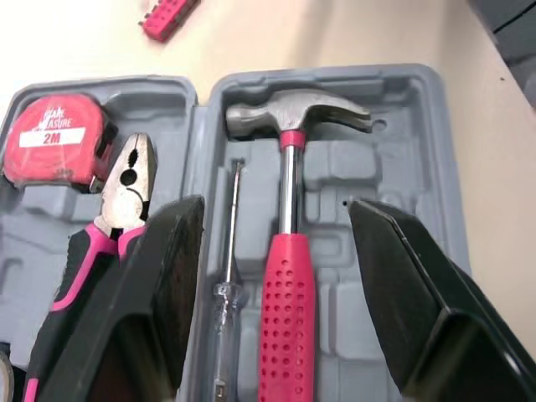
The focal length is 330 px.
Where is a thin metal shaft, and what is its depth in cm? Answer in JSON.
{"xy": [291, 196], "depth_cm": 15.2}
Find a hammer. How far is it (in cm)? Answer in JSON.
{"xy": [291, 109], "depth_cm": 16.1}
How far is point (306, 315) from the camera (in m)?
0.134
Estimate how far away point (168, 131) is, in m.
0.177
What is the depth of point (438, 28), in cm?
22.2
